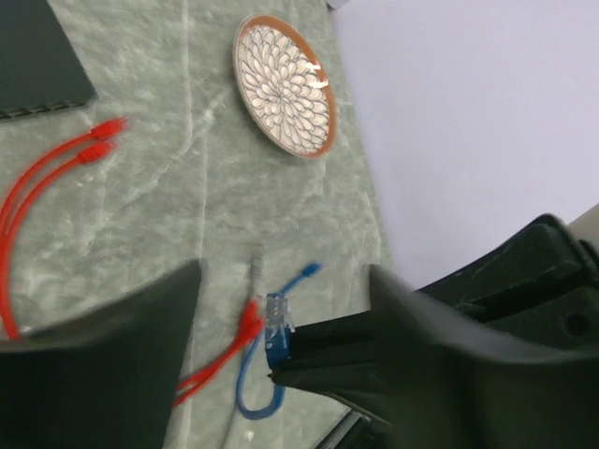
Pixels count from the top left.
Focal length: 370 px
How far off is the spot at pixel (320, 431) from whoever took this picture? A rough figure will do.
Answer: 19 in.
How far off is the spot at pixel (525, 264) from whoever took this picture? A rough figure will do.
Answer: 5 in.
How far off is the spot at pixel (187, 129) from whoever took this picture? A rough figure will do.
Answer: 16 in.
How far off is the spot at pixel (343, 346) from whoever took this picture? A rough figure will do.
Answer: 6 in.
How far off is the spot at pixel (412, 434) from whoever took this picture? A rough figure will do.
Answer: 4 in.
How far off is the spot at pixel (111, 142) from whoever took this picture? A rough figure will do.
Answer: 13 in.
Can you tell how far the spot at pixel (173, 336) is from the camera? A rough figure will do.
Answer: 5 in.
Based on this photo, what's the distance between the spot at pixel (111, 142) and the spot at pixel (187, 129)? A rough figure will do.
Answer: 4 in.
